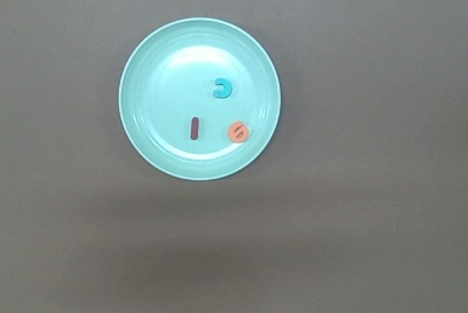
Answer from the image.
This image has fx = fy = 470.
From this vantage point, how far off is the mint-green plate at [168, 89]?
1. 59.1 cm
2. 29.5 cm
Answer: 1
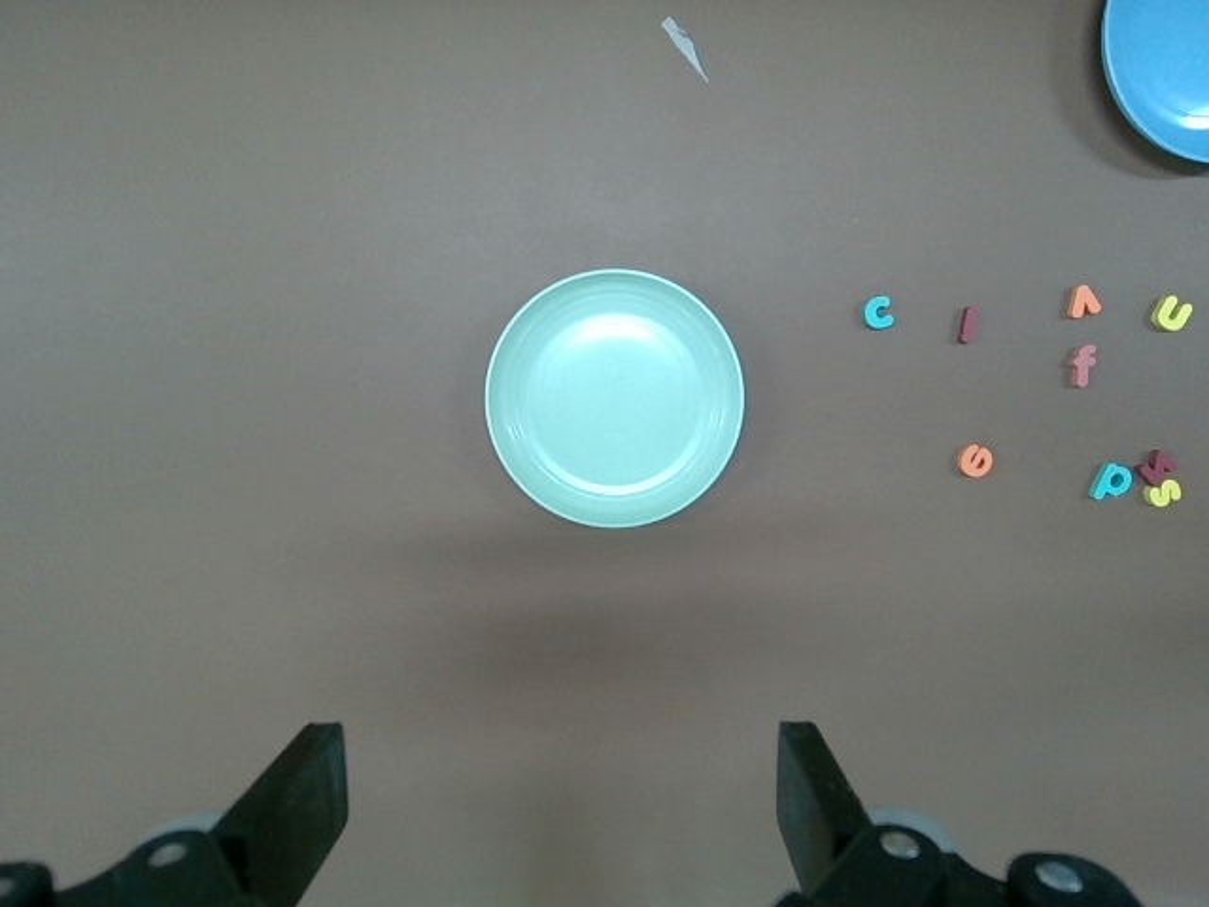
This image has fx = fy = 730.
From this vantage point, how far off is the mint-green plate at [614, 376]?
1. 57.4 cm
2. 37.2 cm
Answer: 1
